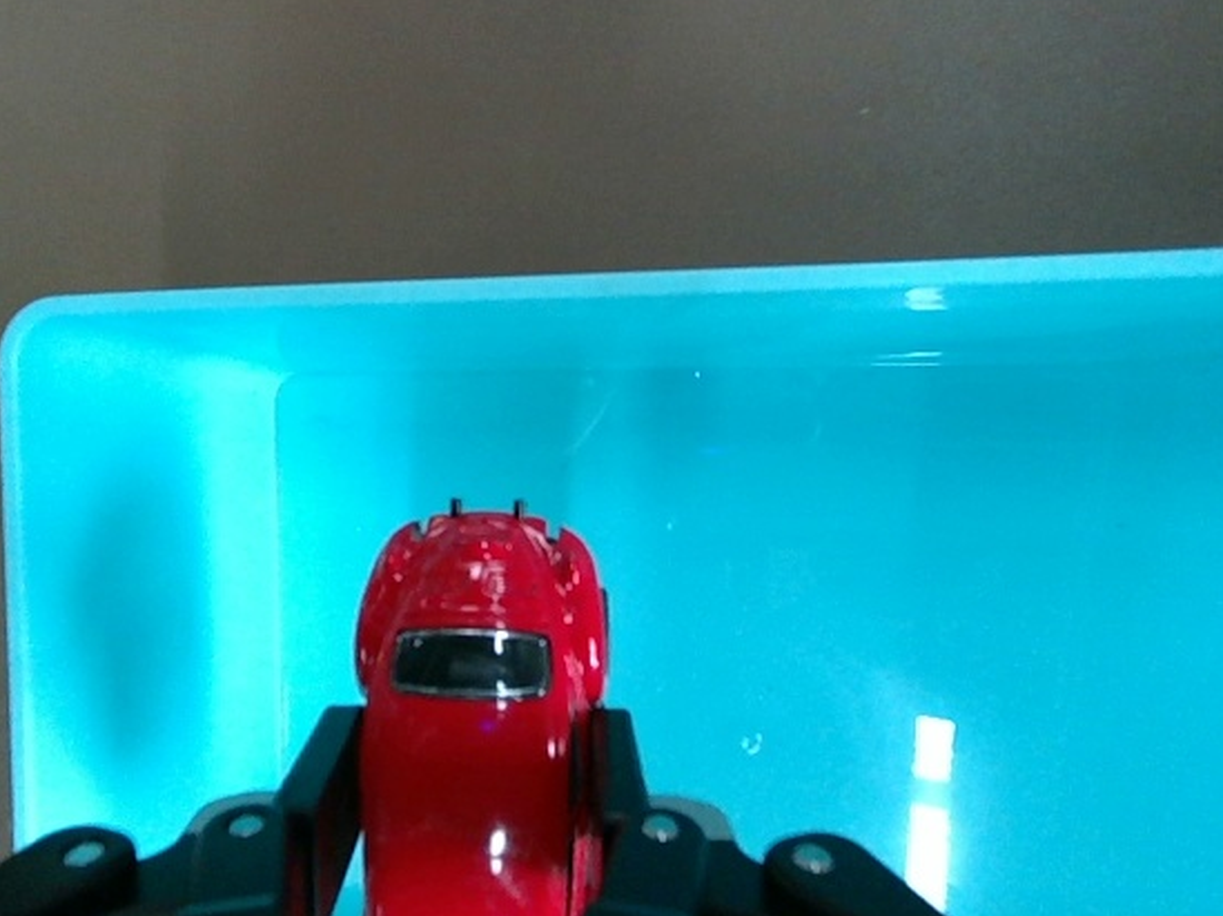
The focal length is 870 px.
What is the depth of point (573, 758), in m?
0.141
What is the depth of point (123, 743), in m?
0.213
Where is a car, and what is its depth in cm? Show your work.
Position in the image: (480, 640)
Endpoints: (361, 738), (586, 738)
Size in the image = 586 - 361 = 225 px
Physical size ~ 3.7 cm
Depth = focal length * physical size / size in the image = 870 * 3.7 / 225 = 14.3 cm
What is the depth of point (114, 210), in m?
0.290
